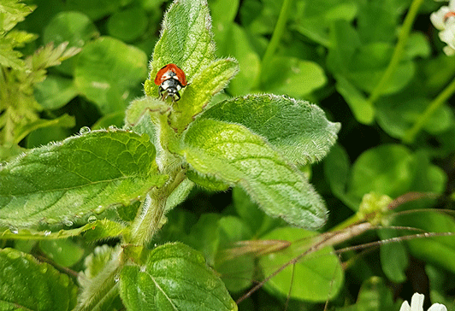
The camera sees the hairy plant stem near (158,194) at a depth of 12.9 centimetres.
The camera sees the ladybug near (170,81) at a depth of 12.5 centimetres.
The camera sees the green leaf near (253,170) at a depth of 11.5 centimetres.
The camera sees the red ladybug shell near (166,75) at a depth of 12.6 centimetres.
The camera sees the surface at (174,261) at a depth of 12.8 centimetres.
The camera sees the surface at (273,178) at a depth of 11.4 centimetres.
